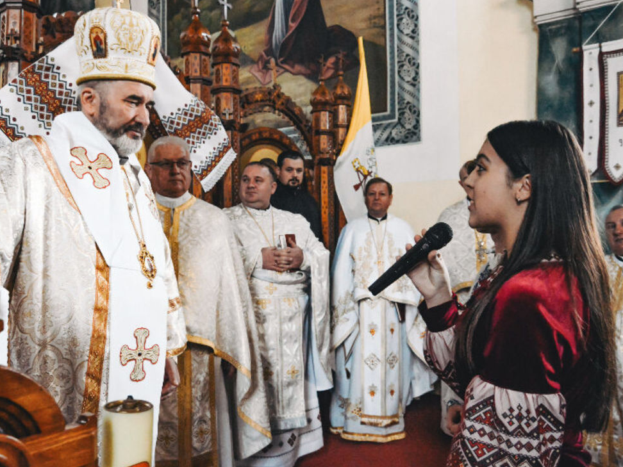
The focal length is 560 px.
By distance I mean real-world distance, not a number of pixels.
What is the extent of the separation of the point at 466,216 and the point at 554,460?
4.05m

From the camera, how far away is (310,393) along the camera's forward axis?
14.7 ft

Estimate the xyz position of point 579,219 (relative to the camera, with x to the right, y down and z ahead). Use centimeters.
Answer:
(69, -4, 146)

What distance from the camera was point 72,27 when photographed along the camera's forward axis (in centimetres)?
340

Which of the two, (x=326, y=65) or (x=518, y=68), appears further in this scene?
(x=326, y=65)

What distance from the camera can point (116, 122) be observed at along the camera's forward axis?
2.15 metres

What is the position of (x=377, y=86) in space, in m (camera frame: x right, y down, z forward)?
(0.87, -1.94, 7.39)

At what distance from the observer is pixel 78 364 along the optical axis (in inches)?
76.5

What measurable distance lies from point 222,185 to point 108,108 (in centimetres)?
212

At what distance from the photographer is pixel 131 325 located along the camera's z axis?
2042 millimetres

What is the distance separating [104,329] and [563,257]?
1.52 m

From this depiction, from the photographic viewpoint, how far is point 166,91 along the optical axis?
11.2 ft

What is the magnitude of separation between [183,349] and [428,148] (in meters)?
5.18

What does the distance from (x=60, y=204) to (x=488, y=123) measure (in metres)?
5.68

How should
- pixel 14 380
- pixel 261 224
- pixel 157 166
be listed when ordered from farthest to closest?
pixel 261 224 > pixel 157 166 > pixel 14 380

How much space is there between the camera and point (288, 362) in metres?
4.10

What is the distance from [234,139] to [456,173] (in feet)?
11.6

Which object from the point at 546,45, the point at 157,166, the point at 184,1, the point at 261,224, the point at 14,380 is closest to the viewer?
the point at 14,380

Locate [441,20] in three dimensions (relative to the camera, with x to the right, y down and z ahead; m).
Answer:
(1.60, -2.63, 6.94)

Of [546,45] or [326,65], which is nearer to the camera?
[546,45]

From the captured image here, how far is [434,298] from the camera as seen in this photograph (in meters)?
1.81

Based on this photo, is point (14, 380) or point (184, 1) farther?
point (184, 1)

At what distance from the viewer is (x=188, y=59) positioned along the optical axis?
3942 mm
